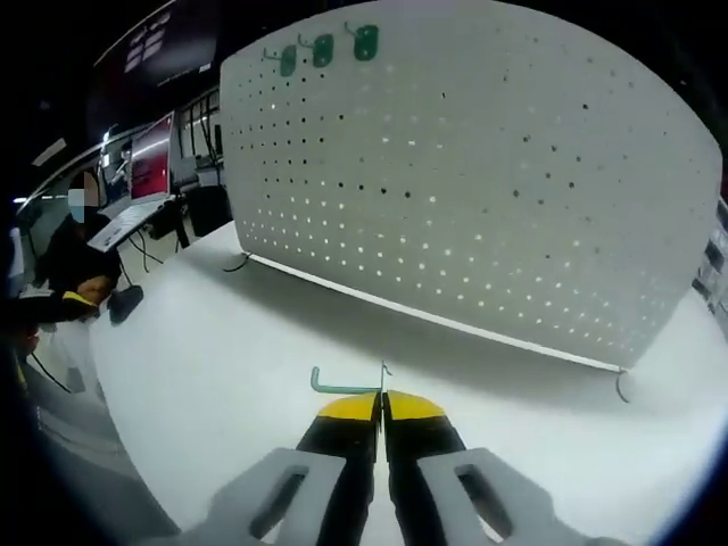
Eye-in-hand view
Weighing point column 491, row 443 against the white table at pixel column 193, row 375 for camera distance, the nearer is point column 491, row 443.
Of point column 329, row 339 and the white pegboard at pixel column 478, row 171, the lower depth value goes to the white pegboard at pixel column 478, row 171.
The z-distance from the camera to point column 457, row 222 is 221 mm.
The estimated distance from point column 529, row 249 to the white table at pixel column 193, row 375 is 393 mm.
